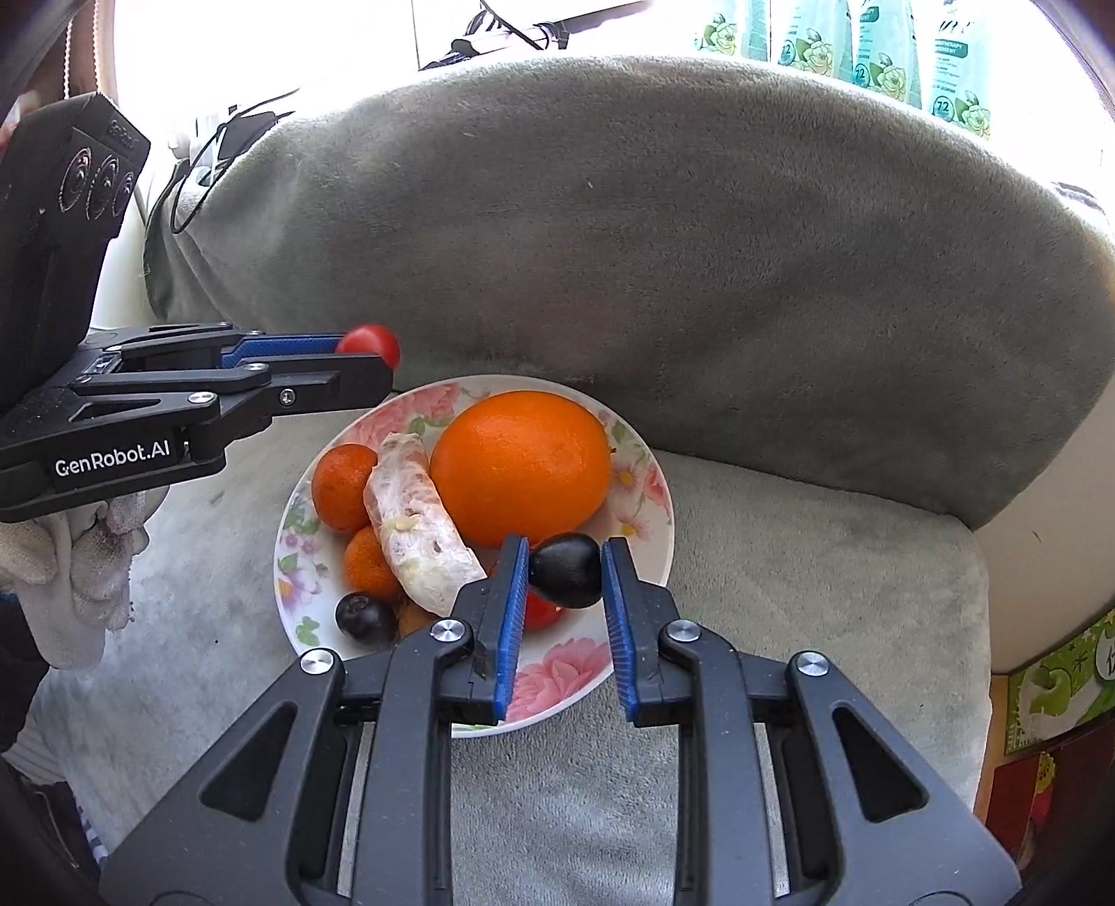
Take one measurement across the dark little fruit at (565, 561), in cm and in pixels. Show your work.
Physical span ≈ 2.2 cm
Edge pixels: (565, 533), (565, 608)
Apparent span = 608 − 533 = 75 px
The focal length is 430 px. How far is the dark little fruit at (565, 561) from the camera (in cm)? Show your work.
Depth = focal length × physical span / apparent span = 430 × 2.2 / 75 = 12.6 cm
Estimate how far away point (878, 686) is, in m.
0.124
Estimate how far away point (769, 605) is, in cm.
16.2
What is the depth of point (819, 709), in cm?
5.2
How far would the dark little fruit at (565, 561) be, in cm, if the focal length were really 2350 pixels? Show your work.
Depth = focal length × physical span / apparent span = 2350 × 2.2 / 75 = 68.9 cm
